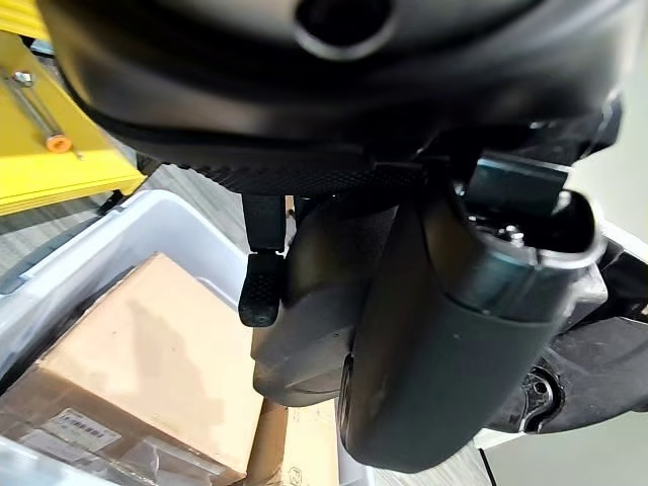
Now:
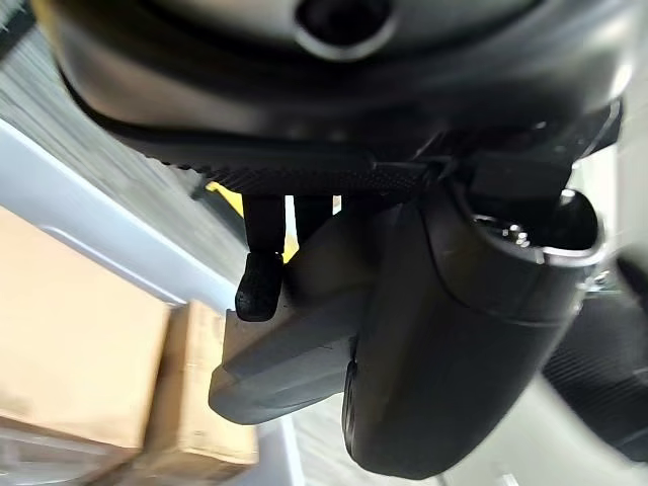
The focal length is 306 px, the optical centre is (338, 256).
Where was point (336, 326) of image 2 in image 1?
on the gripper
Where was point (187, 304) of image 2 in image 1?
hidden
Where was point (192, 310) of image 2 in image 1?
hidden
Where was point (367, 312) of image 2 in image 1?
on the gripper
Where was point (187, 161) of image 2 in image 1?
on the gripper
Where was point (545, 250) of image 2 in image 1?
on the gripper
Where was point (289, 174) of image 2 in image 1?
on the gripper
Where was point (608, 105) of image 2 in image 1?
on the gripper
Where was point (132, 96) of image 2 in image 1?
on the gripper
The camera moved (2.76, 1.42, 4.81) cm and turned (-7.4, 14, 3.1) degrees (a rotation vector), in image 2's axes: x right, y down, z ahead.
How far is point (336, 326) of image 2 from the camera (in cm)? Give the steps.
Match in image 1: it moves with the camera, so can't triangulate
Depth by eye ≈ 9.7 cm
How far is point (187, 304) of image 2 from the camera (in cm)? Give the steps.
Match in image 1: hidden, so can't triangulate
Depth by eye ≈ 47.5 cm
